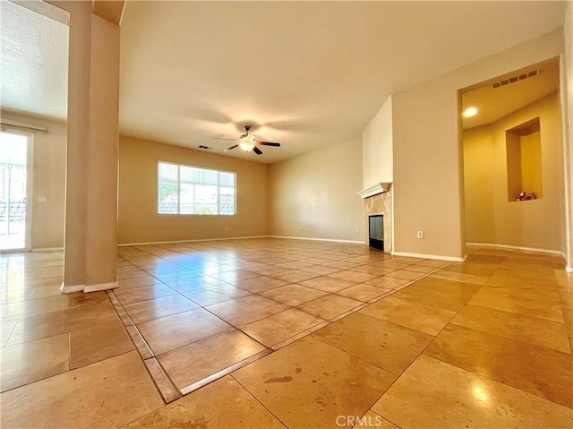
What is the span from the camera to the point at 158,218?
21.5 feet

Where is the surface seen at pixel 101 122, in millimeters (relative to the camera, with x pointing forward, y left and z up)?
(2184, 1777, 886)

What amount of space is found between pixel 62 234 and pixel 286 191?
244 inches

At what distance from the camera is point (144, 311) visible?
1.64 m

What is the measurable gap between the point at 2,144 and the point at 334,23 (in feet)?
21.8

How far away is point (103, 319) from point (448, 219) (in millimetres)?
4267

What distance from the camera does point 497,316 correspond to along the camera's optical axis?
149cm

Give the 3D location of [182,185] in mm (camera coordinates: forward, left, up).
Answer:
(7082, 3251, 893)

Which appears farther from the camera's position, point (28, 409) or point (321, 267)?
point (321, 267)

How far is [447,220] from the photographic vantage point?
3.52 metres

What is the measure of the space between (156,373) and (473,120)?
21.9 feet

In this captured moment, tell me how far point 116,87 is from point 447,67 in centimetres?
432

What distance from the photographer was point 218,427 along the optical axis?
0.68 meters

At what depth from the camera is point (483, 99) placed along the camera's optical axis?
13.5ft

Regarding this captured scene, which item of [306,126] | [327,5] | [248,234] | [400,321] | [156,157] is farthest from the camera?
[248,234]

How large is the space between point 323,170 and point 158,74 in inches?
195

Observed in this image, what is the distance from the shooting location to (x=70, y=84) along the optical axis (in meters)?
2.12

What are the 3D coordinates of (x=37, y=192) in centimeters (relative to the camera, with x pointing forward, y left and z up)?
(484, 531, 48)

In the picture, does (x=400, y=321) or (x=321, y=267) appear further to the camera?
(x=321, y=267)

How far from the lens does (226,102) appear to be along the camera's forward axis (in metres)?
4.28

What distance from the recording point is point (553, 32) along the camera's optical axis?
2770 millimetres

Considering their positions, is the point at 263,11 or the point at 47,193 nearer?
the point at 263,11

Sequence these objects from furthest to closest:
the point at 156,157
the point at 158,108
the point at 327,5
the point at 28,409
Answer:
1. the point at 156,157
2. the point at 158,108
3. the point at 327,5
4. the point at 28,409
